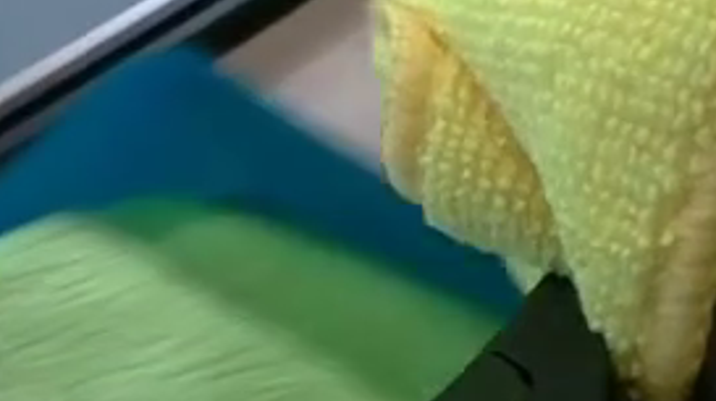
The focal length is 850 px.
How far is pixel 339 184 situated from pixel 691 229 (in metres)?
0.204

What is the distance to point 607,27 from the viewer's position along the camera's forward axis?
0.080 meters

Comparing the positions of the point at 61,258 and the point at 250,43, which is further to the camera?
the point at 250,43

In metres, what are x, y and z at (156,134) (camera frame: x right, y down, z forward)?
(-0.063, -0.022, 0.295)

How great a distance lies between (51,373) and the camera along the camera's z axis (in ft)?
0.835

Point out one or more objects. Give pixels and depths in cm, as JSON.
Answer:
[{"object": "green towel", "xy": [103, 381], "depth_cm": 24.9}, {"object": "yellow towel", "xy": [601, 53], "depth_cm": 8.0}]

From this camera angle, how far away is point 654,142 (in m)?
0.075

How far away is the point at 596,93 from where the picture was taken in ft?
0.263

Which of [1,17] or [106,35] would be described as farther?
[1,17]

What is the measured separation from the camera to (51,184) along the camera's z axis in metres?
0.296

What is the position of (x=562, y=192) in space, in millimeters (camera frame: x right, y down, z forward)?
(21, -1, 85)

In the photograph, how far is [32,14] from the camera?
154.8 centimetres

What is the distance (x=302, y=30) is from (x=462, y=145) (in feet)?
0.852

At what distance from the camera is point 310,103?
1.095 feet

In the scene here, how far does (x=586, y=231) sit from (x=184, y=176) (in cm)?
21.9

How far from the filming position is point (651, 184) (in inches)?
2.97

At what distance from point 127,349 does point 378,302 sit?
6.8 cm

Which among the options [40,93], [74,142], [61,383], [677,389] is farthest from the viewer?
[40,93]
